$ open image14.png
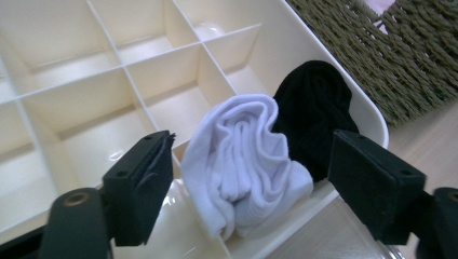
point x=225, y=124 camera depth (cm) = 12
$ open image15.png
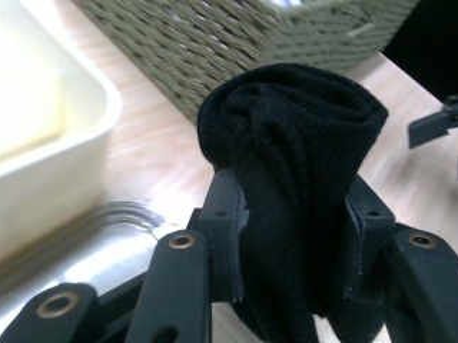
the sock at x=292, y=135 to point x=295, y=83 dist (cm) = 2
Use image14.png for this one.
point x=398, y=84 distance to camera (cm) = 21
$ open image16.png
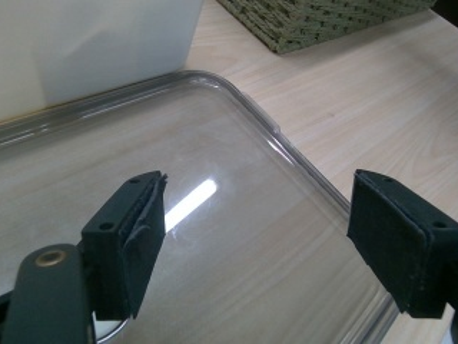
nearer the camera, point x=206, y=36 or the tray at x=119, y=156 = tray at x=119, y=156
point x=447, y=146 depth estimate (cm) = 28
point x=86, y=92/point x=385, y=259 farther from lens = point x=86, y=92
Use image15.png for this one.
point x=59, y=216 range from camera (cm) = 17
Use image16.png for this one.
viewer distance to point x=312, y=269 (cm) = 17
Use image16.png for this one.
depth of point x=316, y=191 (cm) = 21
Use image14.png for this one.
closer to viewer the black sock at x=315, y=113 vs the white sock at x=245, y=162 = white sock
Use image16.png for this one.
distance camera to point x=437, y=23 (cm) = 46
